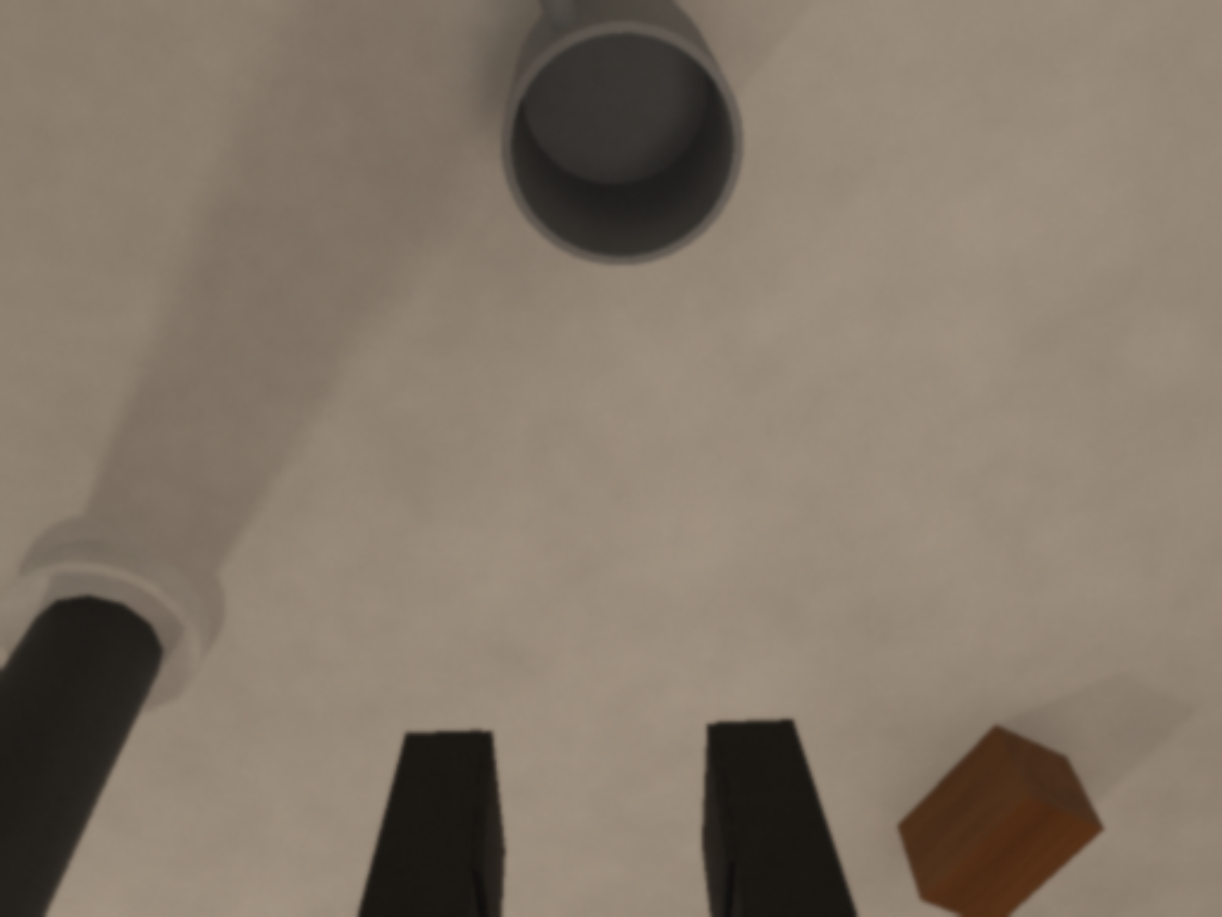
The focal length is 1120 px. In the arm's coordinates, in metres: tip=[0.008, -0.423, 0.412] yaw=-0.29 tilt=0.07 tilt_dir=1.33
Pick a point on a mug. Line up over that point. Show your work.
Mug: at (619, 130)
Spot straight below the gripper: (584, 112)
Gap right in the image ≈ 0.012 m
Gap up in the image ≈ -0.007 m
Image right, in the arm's axes = (cos(yaw), sin(yaw)) = (cos(-0.29), sin(-0.29)) = (0.958, -0.286)
Image up, in the arm's axes = (-sin(yaw), cos(yaw)) = (0.286, 0.958)
Move = gap right · image right + gap up · image up = 0.012 · (0.958, -0.286) + (-0.007) · (0.286, 0.958) = (0.009, -0.010) m
Goal = tip + move = (0.008, -0.423) + (0.009, -0.010) = (0.017, -0.433) m
Length of the move = √(0.009² + (-0.010)²) = 0.013 m
Lined up to begin with (within 0.02 m)? 0.013 < 0.02, so yes
